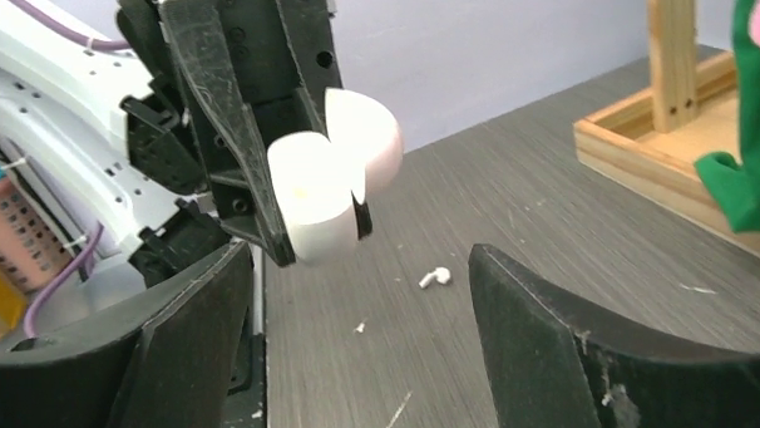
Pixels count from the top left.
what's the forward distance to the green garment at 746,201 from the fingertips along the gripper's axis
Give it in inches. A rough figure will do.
5 in along the approach axis.
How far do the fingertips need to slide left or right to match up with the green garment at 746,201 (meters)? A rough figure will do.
That's 0.27 m to the right.
